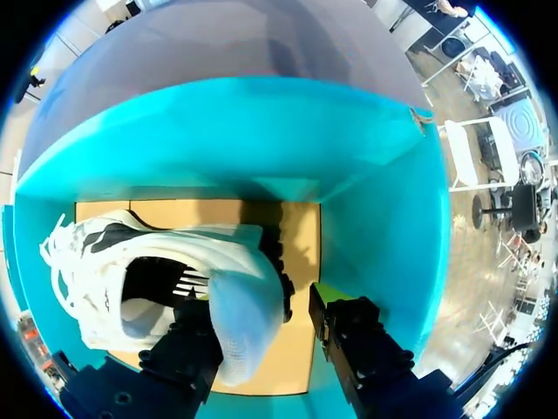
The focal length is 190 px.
Depth check: is the surface at [173, 164] in front of the surface at [194, 113] from the camera's point of view? Reply YES or NO.
=> NO.
Is the distance from the camera to the surface at [357, 110] smaller than the distance from the camera to the surface at [379, 182]? Reply YES or NO.
=> YES.
Guess how far the surface at [278, 191] is from the lens. I need it in centimetres.
=> 13.8cm.
How far away does the surface at [402, 205] sit from the point where this was shot (centimetres)?
=> 6.2cm.
At what distance from the camera does the surface at [248, 322] appear (centimetres)?
=> 6.1cm.
